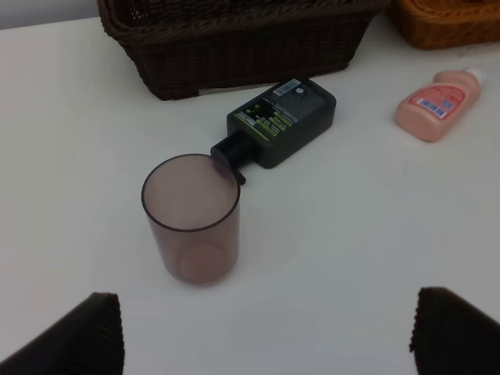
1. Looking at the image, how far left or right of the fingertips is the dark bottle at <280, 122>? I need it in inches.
1.0 right
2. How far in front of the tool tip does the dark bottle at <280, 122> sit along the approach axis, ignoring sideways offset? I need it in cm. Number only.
34.4
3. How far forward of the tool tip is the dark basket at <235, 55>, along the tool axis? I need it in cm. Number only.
41.0
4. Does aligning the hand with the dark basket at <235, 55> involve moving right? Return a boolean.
False
